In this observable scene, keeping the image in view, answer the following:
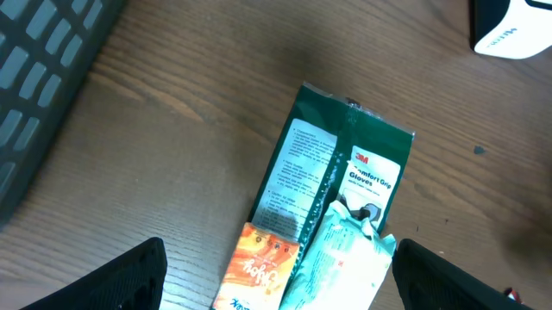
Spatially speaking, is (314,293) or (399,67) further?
(399,67)

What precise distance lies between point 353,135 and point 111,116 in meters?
0.242

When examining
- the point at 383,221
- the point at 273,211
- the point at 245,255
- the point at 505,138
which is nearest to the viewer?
the point at 245,255

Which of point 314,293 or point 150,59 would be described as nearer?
point 314,293

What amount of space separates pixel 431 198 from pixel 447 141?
0.234 feet

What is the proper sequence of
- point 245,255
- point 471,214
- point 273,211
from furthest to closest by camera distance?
point 471,214 > point 273,211 > point 245,255

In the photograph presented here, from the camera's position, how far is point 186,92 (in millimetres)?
282

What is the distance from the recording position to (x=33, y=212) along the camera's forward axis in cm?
24.4

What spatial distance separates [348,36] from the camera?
1.062ft

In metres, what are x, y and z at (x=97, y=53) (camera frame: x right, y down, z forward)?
(-0.176, -0.099, 0.270)

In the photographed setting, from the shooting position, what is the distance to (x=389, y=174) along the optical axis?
0.981 ft

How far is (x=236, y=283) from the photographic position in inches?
9.12

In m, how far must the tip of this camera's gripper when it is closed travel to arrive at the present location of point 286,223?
0.178

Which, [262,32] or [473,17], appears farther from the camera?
[473,17]

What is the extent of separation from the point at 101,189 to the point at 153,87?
4.27 inches

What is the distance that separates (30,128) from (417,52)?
390mm

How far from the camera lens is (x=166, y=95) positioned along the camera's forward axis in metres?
0.278

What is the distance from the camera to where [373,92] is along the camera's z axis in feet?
1.048

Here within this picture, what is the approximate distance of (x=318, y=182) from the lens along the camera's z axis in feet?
0.919

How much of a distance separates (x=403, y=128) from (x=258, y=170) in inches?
6.76

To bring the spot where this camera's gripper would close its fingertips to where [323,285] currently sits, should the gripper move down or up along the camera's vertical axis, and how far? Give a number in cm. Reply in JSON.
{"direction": "down", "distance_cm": 8.0}

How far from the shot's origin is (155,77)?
0.913 ft

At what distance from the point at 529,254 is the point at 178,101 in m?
0.433

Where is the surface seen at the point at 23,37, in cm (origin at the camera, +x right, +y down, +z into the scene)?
(-15.1, -7.0, 16.5)

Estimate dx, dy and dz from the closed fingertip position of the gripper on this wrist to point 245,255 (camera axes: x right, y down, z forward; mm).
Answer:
(-27, 50, 141)

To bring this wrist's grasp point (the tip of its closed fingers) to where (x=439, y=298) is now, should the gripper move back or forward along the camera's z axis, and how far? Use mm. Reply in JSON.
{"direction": "back", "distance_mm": 25}

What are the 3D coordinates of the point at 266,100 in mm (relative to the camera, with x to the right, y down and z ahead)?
(-12, -58, 296)
